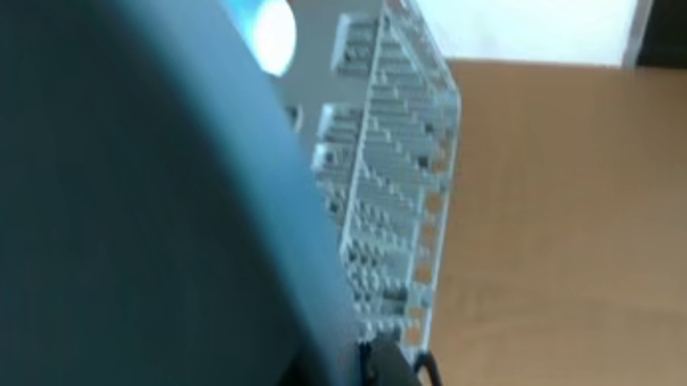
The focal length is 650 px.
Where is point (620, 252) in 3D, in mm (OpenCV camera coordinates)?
(466, 99, 1093)

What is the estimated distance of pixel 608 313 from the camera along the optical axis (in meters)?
1.08

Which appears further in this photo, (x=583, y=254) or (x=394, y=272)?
(x=583, y=254)

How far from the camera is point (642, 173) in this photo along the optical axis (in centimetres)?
110.8

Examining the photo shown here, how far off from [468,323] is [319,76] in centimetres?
65.7

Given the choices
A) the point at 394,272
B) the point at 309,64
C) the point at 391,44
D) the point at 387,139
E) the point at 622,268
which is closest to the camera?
the point at 309,64

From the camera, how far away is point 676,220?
107.7 centimetres

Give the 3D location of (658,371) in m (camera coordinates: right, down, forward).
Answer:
(0.499, 0.281, 1.041)

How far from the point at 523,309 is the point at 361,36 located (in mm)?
670

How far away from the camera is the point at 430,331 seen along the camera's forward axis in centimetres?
115.6

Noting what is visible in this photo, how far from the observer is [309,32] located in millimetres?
645

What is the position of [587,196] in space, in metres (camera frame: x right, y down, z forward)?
(0.425, 0.006, 1.127)

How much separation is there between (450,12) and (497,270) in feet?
1.49

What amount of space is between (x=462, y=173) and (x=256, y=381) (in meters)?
1.11

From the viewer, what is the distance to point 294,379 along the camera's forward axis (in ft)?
0.26

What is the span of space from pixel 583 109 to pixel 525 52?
147mm

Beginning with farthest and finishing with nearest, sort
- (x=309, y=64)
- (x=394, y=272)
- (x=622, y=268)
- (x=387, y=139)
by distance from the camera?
(x=622, y=268) → (x=394, y=272) → (x=387, y=139) → (x=309, y=64)

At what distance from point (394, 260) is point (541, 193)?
0.35 metres

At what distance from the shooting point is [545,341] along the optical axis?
110.0 centimetres

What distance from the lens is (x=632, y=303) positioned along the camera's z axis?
107.3cm

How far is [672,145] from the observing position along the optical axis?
1.10m
